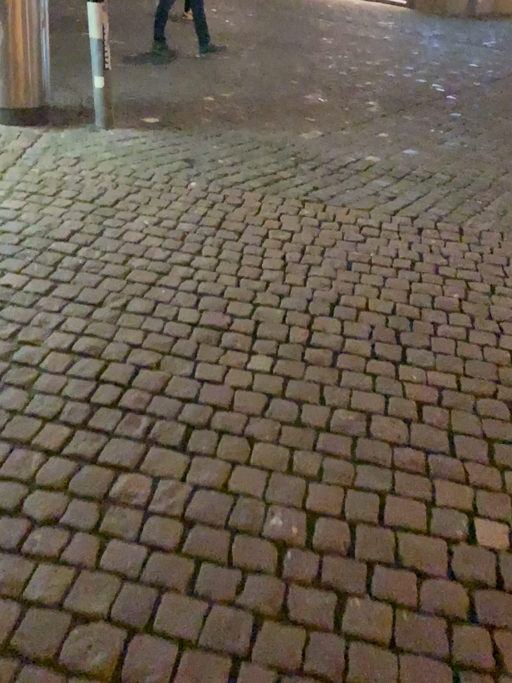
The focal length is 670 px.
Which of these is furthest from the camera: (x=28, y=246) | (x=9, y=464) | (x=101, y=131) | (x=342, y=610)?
(x=101, y=131)

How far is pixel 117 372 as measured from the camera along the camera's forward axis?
2104mm

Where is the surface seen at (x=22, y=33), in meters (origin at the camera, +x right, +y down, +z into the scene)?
(-1.35, -1.78, 3.90)

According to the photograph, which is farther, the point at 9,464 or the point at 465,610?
the point at 9,464

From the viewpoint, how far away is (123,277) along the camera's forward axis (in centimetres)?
265

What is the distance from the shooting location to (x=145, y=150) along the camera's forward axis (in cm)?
406

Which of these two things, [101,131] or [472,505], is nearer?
[472,505]

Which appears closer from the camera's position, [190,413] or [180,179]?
[190,413]

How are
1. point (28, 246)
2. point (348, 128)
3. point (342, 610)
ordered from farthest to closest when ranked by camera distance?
point (348, 128) > point (28, 246) > point (342, 610)

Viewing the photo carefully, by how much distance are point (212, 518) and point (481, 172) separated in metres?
3.43

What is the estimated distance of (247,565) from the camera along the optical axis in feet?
4.97

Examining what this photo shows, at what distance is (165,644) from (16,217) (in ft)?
7.42

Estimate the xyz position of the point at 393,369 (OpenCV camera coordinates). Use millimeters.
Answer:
(460, 94, 2262)

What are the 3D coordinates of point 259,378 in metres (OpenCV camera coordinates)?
(0.01, 0.12, 2.15)

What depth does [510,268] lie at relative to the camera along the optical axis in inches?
120

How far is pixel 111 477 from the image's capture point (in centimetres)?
172

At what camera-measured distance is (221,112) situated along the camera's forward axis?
4.94m

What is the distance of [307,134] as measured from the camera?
4686 mm

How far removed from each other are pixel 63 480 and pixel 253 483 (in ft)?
1.59

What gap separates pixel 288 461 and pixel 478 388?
761 mm

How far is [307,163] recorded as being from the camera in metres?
4.17

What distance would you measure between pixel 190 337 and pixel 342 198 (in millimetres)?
1728

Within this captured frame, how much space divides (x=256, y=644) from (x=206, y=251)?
189 centimetres
